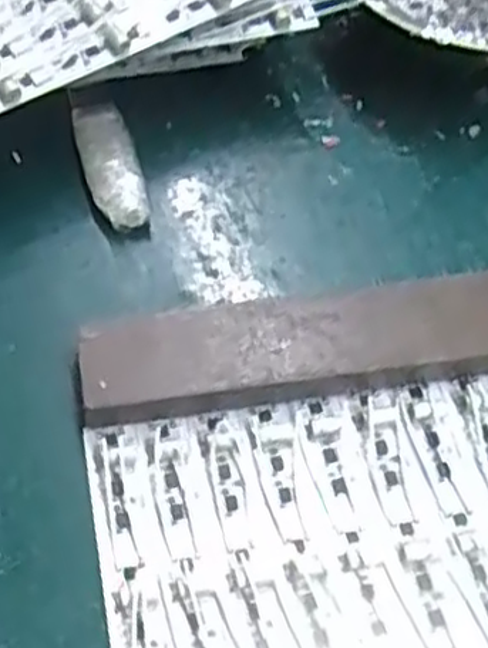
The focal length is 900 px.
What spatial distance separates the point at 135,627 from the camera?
271mm

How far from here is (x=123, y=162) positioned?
0.358 metres

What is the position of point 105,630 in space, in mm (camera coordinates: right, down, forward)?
(-42, 94, 271)

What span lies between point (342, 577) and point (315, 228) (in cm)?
13.7

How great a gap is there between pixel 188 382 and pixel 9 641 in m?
0.099

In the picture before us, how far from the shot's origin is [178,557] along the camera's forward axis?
0.284 metres

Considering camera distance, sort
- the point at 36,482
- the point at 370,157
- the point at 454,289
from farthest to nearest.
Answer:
the point at 370,157
the point at 454,289
the point at 36,482

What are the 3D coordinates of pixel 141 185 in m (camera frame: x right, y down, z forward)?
(-0.041, -0.055, 0.357)

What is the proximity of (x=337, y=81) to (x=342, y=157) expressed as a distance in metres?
0.045

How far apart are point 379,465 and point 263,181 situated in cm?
12.8

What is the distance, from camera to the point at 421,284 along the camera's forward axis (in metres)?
0.331

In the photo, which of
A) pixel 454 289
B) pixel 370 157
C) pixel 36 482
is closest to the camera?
pixel 36 482

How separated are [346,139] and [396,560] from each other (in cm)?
17.9

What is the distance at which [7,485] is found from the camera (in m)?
0.294

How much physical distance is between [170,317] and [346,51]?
168 mm

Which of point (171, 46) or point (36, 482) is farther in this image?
point (171, 46)

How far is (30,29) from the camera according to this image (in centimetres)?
34.1

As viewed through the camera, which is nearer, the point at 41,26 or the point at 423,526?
the point at 423,526

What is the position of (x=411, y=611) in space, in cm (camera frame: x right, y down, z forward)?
(5.1, 8.9, 28.2)

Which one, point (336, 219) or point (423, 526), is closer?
point (423, 526)

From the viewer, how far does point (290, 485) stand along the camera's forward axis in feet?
0.988

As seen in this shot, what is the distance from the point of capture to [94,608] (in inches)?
10.82

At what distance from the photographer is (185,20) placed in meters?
0.347
